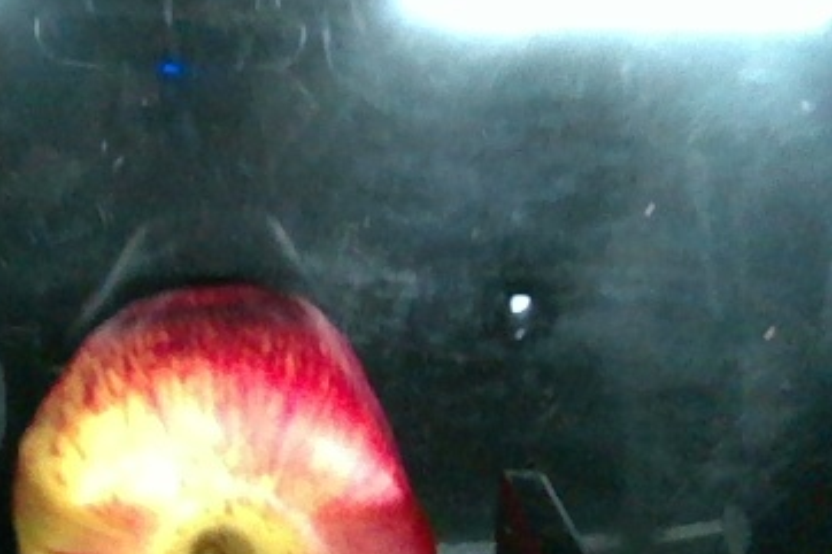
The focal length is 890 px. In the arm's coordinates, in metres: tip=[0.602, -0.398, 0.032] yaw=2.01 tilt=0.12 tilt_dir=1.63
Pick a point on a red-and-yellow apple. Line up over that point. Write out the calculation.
Red-and-yellow apple: pixel (226, 509)
Spot straight below the gripper: (234, 521)
Error right in the image ≈ -0.002 m
Error up in the image ≈ 0.020 m
Image right, in the arm's axes = (cos(yaw), sin(yaw)) = (cos(2.01), sin(2.01)) = (-0.425, 0.905)
Image up, in the arm's axes = (-sin(yaw), cos(yaw)) = (-0.905, -0.425)
Move = error right · image right + error up · image up = -0.002 · (-0.425, 0.905) + 0.020 · (-0.905, -0.425) = (-0.017, -0.010) m
Target = tip + move = (0.602, -0.398) + (-0.017, -0.010) = (0.585, -0.408) m
Distance to move = √((-0.017)² + (-0.010)²) = 0.01972 m
Lined up to begin with (within 0.02 m)? 0.01972 < 0.02, so yes
